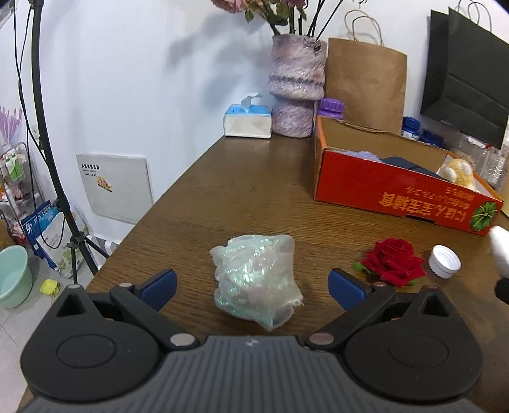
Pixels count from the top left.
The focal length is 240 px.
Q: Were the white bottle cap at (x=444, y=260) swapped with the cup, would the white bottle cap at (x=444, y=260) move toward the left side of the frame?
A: yes
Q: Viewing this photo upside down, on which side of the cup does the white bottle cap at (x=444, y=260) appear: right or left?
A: left
